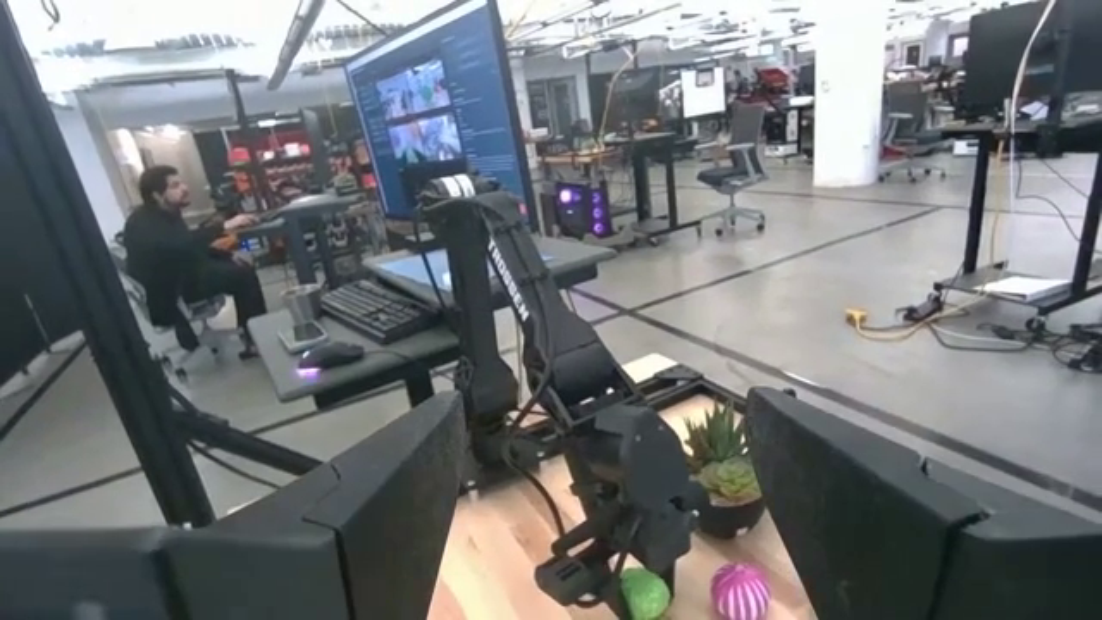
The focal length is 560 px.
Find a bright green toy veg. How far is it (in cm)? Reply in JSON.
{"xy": [644, 586], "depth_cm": 53.5}
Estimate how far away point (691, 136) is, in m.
5.489
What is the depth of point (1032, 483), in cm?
184.5
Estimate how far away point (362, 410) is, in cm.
285.2
